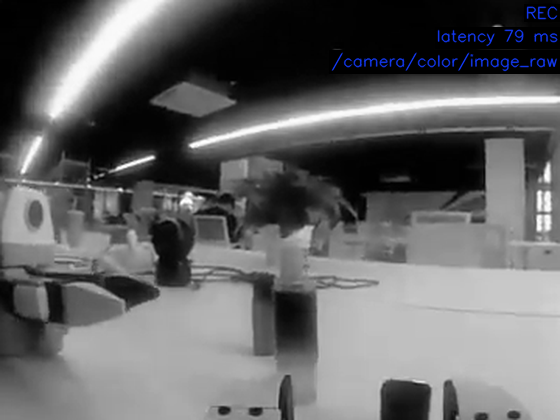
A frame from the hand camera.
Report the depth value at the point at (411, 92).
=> 3.54 m
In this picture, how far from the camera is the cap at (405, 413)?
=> 0.15 m
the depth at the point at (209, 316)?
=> 0.45 m
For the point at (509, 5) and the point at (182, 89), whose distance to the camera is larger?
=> The point at (182, 89)
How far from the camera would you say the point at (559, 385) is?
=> 0.17 m
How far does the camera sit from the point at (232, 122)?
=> 4.91 m
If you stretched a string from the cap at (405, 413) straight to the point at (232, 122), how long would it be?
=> 5.04 m
